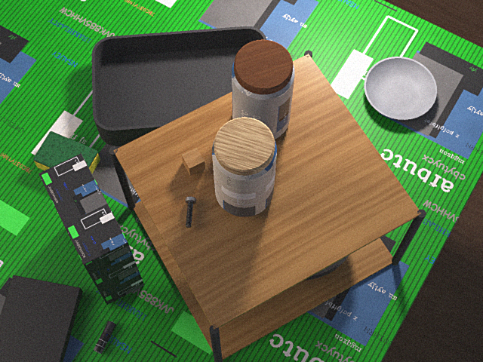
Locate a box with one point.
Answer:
(92, 228)

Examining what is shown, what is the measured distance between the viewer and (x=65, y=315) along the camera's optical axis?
1254mm

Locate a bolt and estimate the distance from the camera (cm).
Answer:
[189, 210], 110.4 cm

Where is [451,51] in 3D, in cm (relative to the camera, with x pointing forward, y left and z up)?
(147.2, -38.2, 23.5)

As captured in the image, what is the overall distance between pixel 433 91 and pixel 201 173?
19.76 inches

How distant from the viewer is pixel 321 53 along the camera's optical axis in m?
1.471

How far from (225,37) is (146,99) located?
0.583ft

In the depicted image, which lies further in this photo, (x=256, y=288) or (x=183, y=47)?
(x=183, y=47)

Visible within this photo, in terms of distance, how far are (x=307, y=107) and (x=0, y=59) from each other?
24.23 inches

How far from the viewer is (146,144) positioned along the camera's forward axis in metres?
1.157

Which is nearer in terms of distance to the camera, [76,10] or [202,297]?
[202,297]

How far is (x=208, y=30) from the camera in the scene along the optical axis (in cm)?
142.0

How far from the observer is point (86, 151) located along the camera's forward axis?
4.447ft

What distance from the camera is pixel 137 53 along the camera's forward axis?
1.465 m

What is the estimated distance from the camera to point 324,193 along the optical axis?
3.695 ft

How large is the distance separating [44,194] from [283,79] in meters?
0.530

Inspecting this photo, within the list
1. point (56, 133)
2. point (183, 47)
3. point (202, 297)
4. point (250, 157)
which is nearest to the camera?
point (250, 157)

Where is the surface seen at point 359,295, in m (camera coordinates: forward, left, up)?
(1.289, -0.188, -0.182)

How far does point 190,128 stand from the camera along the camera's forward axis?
3.830 feet
